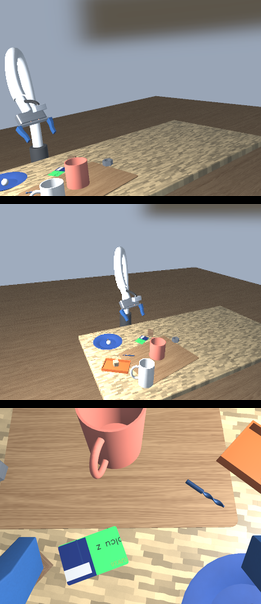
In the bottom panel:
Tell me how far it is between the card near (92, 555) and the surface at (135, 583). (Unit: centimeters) Approximately 6.8 cm.
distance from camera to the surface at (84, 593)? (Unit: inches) Approximately 9.6 in.
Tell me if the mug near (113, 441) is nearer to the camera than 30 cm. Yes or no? Yes.
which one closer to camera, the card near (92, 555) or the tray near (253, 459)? The card.
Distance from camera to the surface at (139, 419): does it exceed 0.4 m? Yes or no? No.
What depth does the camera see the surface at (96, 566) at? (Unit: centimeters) Approximately 25.0 cm.
